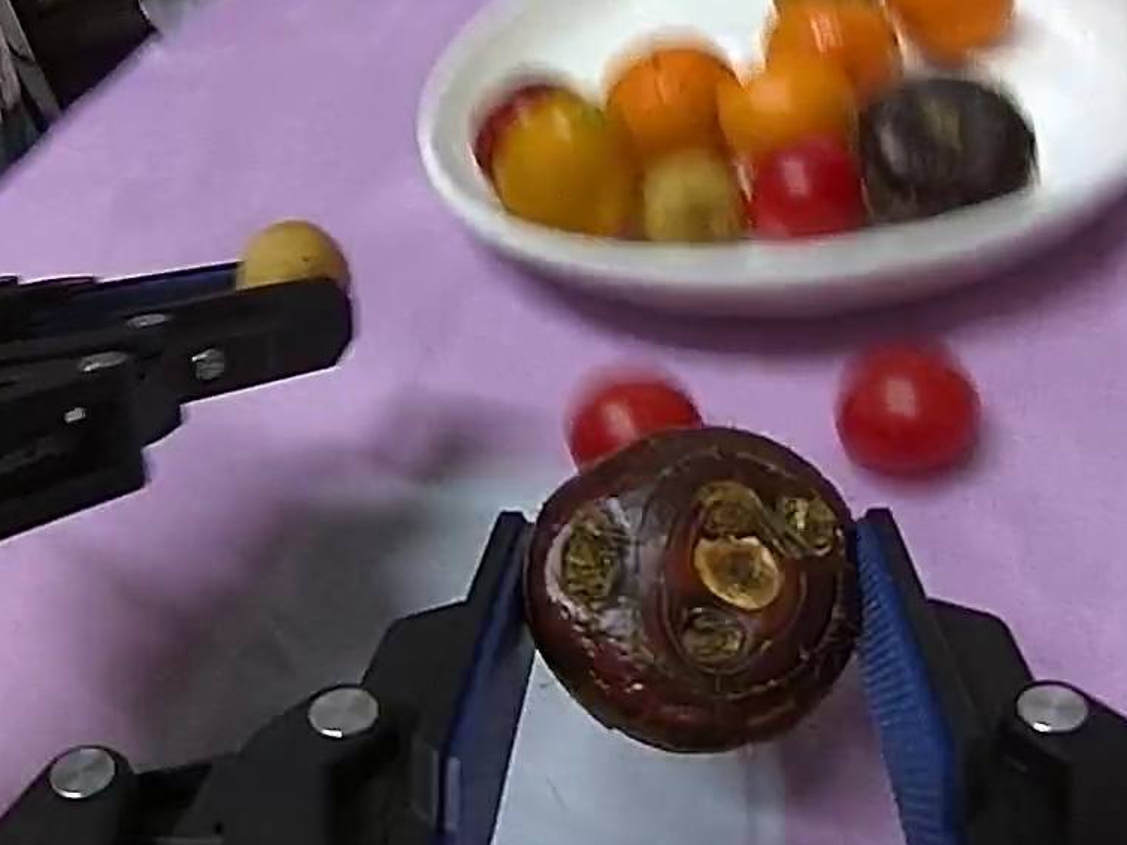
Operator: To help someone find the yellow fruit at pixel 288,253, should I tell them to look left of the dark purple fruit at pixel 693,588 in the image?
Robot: yes
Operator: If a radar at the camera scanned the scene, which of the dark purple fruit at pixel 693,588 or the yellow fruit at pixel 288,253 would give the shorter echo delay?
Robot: the dark purple fruit
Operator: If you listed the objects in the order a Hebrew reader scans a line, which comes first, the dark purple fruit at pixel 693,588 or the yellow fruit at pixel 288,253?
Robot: the dark purple fruit
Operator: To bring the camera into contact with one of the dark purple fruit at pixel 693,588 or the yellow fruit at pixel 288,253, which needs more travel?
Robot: the yellow fruit
